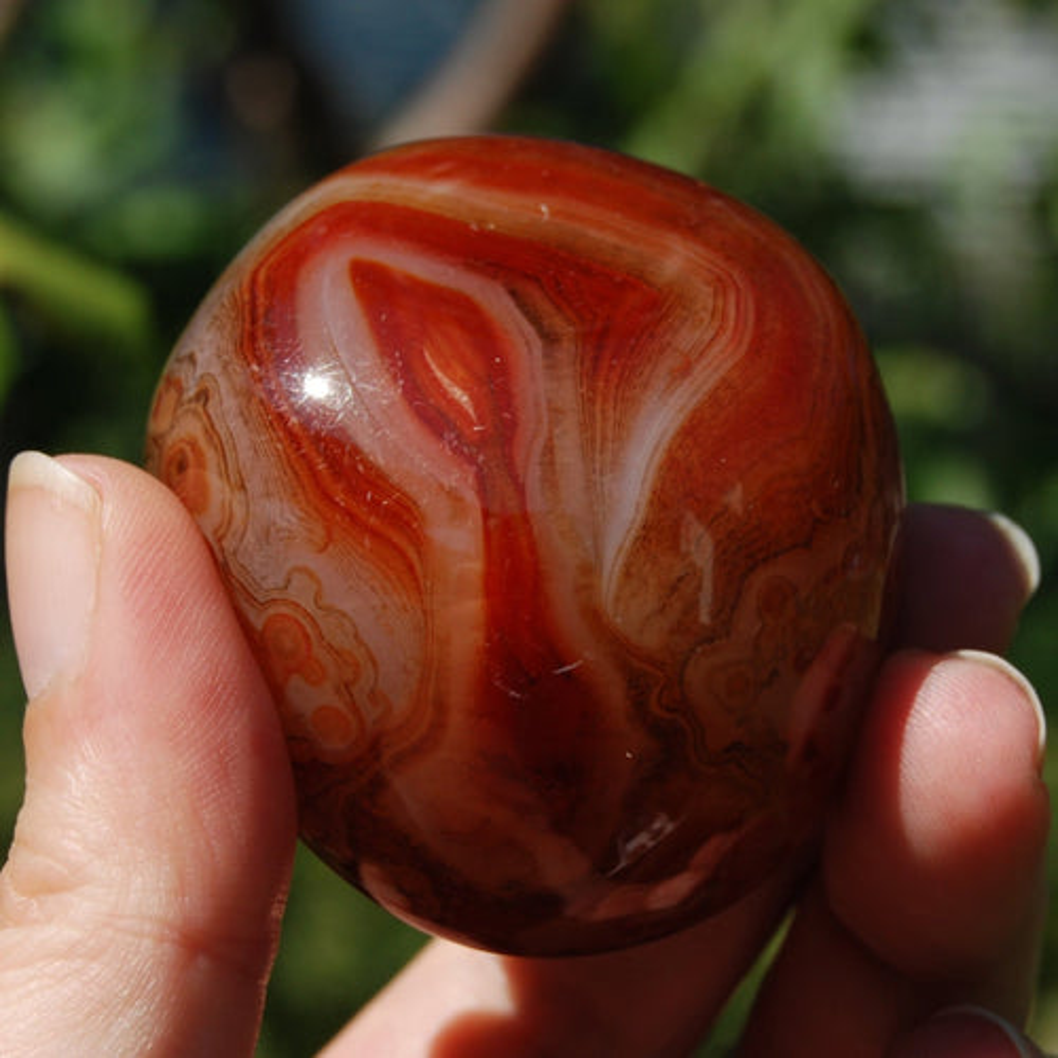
I'd like to know the width of the sardonyx palm stone near (542, 532). Report lengths in meters. Digits only.
0.056
Could you estimate how far the sardonyx palm stone near (542, 532) is from the camera, in meters? Digits only.
0.147
